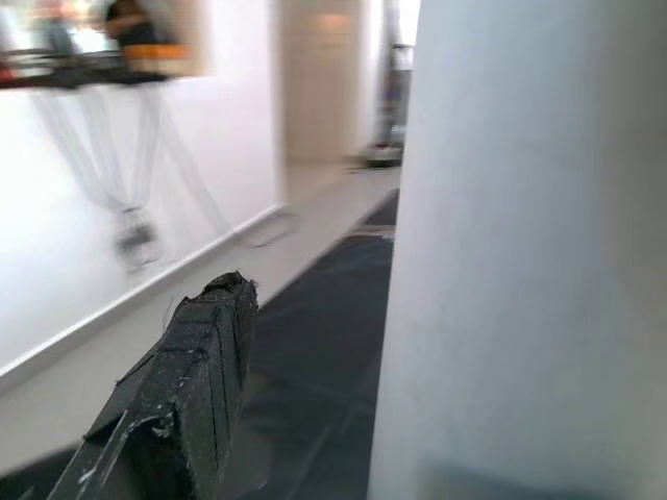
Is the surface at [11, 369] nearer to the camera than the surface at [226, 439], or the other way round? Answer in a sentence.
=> Between the surface at [11, 369] and the surface at [226, 439], the nearer to the camera turns out to be the surface at [226, 439].
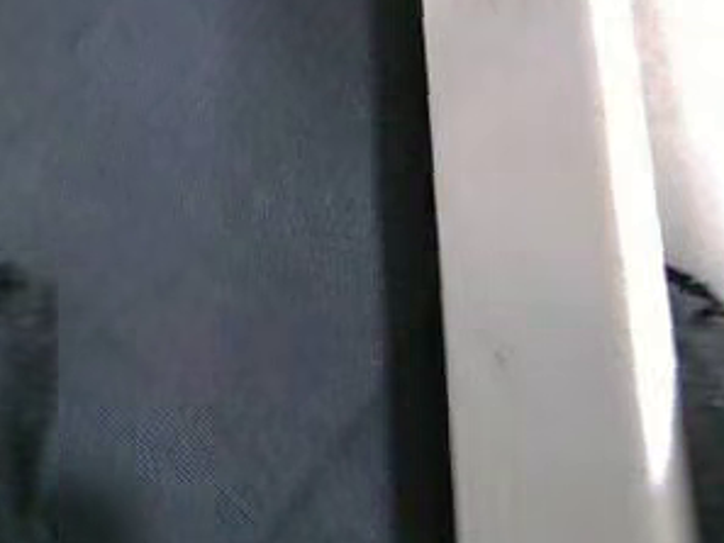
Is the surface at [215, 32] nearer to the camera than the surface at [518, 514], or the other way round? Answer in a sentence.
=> Between the surface at [215, 32] and the surface at [518, 514], the nearer to the camera turns out to be the surface at [518, 514].
